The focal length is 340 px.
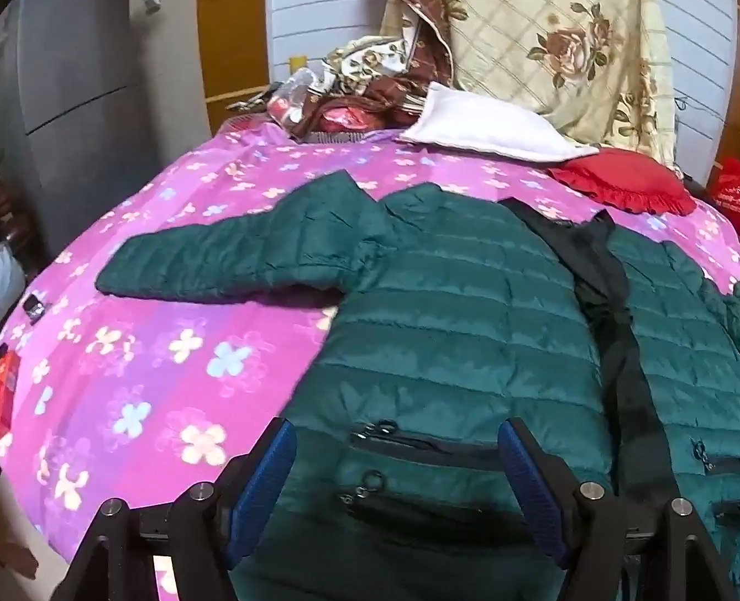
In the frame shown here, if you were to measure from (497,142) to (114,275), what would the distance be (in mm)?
728

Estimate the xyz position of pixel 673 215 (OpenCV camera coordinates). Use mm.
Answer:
(661, -214, 510)

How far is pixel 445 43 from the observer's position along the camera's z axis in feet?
2.426

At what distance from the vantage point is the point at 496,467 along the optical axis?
164 millimetres

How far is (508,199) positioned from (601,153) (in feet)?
1.192

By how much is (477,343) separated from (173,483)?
242 millimetres

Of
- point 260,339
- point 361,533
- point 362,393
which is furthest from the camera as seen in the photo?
point 260,339

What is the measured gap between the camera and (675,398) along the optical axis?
17.7 cm

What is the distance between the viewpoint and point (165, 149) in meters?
1.397

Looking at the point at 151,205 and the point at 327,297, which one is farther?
the point at 151,205

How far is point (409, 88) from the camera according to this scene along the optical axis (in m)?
0.823

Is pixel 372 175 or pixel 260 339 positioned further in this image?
pixel 372 175

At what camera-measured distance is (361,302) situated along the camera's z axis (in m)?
0.273

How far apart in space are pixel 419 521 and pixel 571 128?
1154 mm

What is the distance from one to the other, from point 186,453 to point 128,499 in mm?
65

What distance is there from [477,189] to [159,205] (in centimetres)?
58.0

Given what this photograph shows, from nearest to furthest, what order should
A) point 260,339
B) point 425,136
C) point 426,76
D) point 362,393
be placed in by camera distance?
1. point 362,393
2. point 260,339
3. point 425,136
4. point 426,76

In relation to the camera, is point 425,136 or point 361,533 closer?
point 361,533

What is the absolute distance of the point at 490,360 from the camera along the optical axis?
8.67 inches

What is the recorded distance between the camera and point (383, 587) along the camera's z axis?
11.5cm

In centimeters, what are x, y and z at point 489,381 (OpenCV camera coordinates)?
(7.8, 5.3, 20.9)

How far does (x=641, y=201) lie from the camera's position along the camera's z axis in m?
0.491

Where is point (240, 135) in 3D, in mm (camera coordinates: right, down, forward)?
(-369, -468, 829)
